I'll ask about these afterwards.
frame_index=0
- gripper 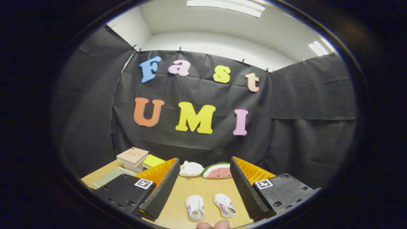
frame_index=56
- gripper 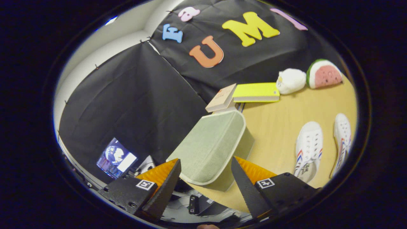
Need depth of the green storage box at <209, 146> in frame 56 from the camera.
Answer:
About 25.4 cm
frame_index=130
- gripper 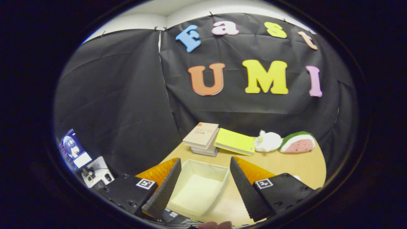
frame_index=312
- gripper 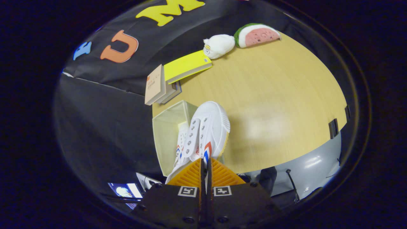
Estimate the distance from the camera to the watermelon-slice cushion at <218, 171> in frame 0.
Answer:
About 62.0 cm
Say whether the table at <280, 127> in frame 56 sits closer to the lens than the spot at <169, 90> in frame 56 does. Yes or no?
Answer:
Yes
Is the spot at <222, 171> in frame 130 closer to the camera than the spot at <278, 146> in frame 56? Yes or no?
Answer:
No
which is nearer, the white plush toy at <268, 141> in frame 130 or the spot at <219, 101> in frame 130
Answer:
The white plush toy at <268, 141> in frame 130
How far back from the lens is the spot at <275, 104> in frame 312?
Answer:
About 29.9 cm
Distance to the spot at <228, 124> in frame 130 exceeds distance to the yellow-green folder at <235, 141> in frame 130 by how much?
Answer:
About 24.3 cm
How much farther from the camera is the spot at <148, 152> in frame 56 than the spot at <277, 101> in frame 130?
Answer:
22.9 cm
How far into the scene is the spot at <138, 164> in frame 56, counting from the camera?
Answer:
About 78.8 cm
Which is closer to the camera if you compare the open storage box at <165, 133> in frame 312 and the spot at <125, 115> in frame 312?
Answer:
The open storage box at <165, 133> in frame 312
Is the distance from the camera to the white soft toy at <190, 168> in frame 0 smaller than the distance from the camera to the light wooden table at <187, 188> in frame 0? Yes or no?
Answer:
No
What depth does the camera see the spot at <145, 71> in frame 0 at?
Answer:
About 87.6 cm
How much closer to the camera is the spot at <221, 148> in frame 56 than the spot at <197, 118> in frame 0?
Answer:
69.0 cm
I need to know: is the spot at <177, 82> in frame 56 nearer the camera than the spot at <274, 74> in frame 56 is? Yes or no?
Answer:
No
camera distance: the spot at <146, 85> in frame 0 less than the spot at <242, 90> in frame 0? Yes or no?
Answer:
Yes
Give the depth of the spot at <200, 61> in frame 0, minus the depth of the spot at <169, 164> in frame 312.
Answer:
68.2 cm
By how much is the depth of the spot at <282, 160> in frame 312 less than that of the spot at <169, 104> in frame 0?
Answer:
66.6 cm
